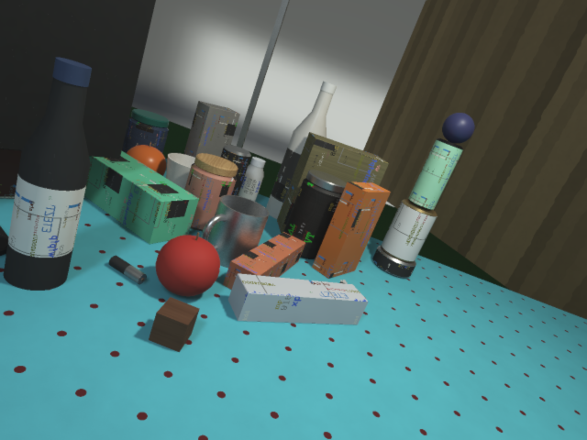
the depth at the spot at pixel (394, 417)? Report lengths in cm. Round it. 45
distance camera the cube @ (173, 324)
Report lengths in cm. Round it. 41
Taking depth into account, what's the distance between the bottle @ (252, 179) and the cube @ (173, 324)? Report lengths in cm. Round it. 52
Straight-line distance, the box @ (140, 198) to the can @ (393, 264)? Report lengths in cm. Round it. 49
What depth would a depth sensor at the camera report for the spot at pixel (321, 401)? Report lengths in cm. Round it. 43
